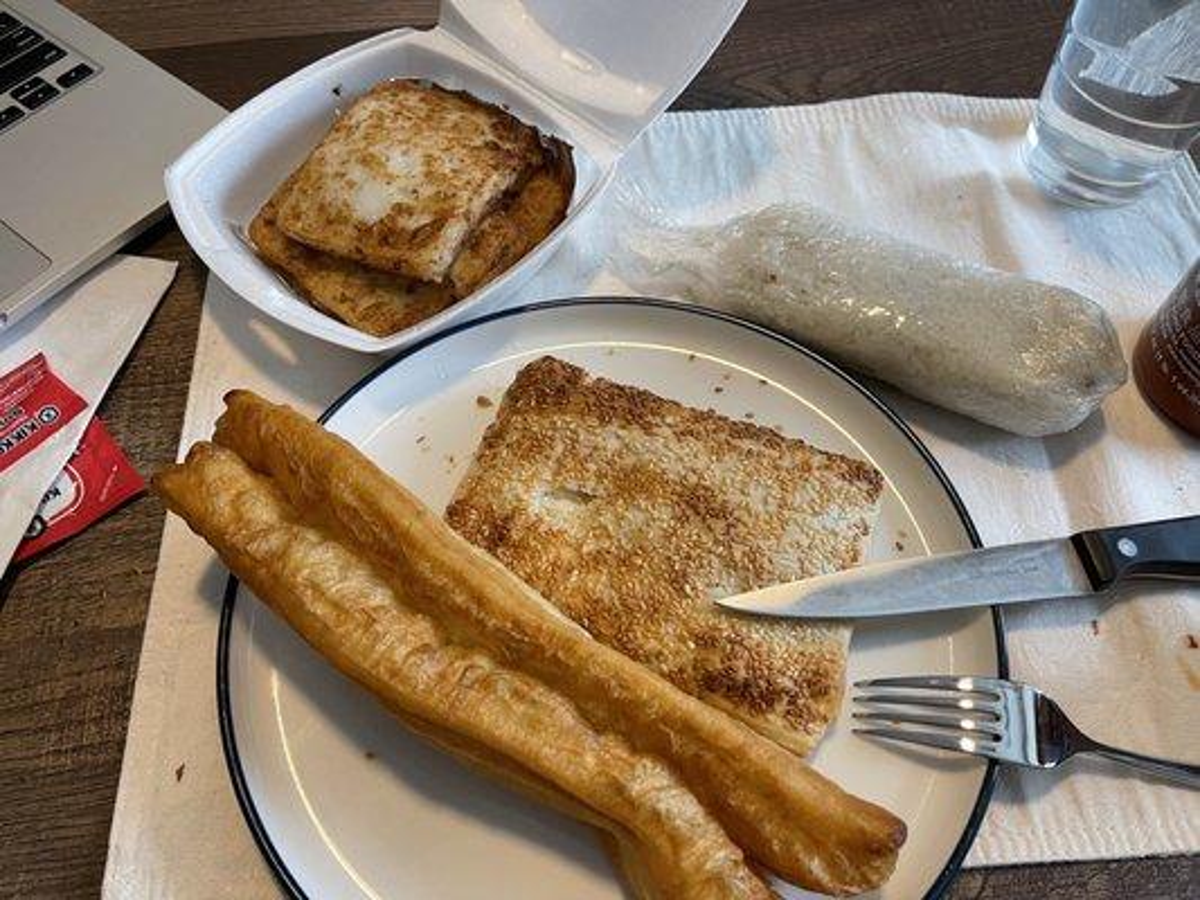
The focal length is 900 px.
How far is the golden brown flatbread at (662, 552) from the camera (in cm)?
28.3
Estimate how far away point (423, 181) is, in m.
0.34
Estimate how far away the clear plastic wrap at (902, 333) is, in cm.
32.4
